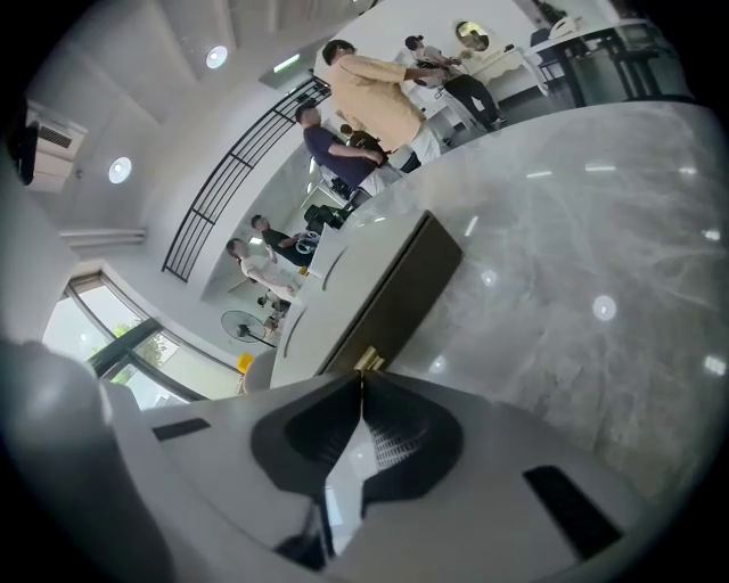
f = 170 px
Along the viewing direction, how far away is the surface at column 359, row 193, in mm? 2230 mm.
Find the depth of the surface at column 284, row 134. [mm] Looks like 2738 mm.
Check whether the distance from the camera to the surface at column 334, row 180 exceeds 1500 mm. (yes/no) Yes
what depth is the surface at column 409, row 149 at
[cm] I'd estimate 301.2 cm.
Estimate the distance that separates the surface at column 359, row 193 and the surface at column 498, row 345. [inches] About 99.3 in.
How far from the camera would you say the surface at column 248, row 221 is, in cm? 332.2 cm.
